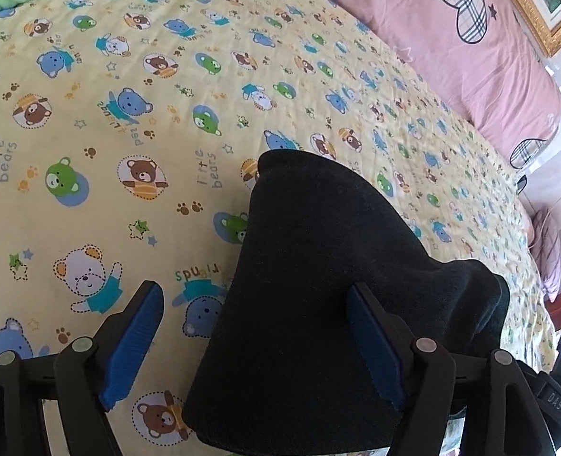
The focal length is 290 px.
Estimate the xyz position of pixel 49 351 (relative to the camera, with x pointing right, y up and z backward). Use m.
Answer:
(-0.103, -0.060, -0.094)

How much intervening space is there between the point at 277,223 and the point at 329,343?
60 millimetres

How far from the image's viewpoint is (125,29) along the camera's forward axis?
196 mm

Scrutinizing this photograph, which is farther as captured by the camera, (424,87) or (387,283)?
(424,87)

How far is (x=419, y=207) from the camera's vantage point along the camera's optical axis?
1.064 ft

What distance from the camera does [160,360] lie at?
125 mm

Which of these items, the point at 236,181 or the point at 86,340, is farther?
the point at 236,181

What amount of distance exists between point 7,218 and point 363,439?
0.200 meters

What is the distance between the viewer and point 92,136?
14.6 cm

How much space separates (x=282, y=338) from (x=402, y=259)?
0.279ft

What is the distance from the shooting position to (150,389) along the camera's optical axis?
0.116 m

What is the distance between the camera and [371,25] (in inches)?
18.48

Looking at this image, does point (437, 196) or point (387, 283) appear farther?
point (437, 196)

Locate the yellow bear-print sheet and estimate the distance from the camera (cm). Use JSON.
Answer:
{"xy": [69, 124], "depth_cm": 13.9}

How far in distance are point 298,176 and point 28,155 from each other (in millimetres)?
155

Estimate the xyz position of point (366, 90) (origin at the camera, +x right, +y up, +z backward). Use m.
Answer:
(0.132, 0.203, -0.392)

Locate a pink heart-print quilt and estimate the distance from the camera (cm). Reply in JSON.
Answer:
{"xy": [426, 6], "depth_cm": 41.9}

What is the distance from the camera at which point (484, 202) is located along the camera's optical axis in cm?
47.9

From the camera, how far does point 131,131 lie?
16.3 cm

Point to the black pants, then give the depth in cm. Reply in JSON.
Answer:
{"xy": [308, 306], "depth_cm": 12.0}
